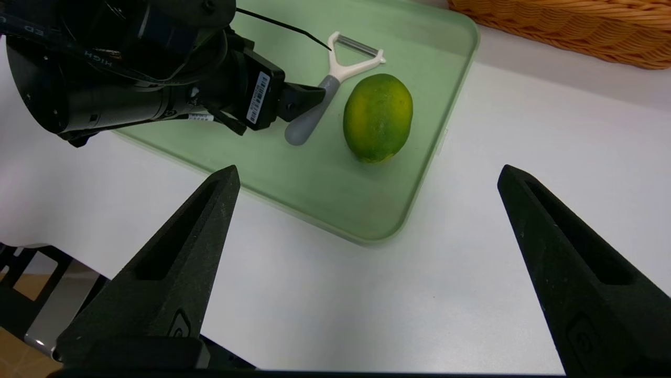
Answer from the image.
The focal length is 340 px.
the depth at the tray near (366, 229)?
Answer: 32.9 centimeters
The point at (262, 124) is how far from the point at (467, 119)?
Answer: 20.6 centimeters
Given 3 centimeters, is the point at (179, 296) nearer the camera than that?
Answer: no
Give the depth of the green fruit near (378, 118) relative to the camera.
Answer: 29.1 centimeters
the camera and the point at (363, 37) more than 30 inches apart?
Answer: no
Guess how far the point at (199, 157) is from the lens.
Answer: 37.9 centimeters
